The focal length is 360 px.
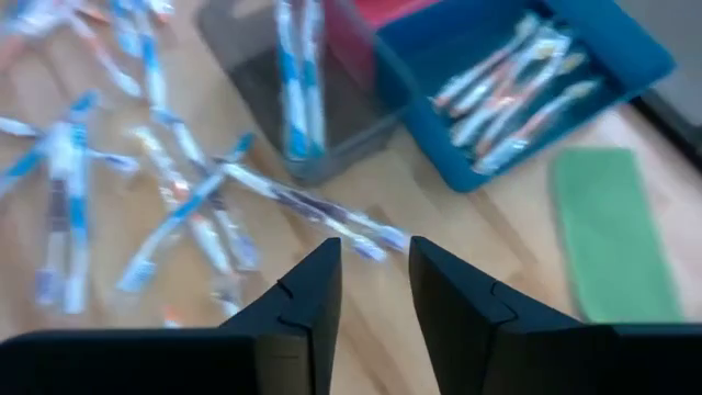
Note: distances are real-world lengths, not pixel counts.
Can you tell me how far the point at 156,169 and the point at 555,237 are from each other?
0.406 meters

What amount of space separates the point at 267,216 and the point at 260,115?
113 mm

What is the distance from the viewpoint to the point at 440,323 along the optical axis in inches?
3.13

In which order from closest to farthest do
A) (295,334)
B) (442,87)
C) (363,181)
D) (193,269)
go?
(295,334) < (193,269) < (363,181) < (442,87)

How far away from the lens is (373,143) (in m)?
0.342

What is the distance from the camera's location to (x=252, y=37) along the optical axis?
38.8cm

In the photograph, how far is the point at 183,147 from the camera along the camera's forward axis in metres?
0.365

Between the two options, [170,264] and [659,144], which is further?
[659,144]

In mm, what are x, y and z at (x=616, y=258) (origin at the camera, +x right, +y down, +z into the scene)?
(263, 63, 346)

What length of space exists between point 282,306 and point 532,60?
16.83 inches

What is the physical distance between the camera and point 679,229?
1.178 ft

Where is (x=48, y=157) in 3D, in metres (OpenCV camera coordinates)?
(-0.295, -0.036, 0.347)

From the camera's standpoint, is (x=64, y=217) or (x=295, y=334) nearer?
(x=295, y=334)

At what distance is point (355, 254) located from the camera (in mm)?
340

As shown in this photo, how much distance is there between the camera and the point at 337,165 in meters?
0.342

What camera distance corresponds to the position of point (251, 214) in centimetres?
34.9

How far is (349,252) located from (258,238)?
0.088 m
